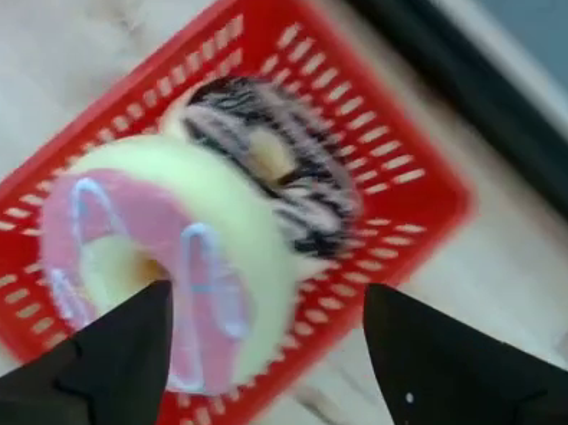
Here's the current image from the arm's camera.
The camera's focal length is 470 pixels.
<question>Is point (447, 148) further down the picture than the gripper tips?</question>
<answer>No.</answer>
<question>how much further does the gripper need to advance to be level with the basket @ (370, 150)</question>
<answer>7.6 cm.</answer>
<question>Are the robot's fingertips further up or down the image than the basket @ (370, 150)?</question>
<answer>Down.</answer>
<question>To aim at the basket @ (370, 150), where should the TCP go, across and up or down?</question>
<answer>4.3 cm to the right, 2.0 cm up.</answer>
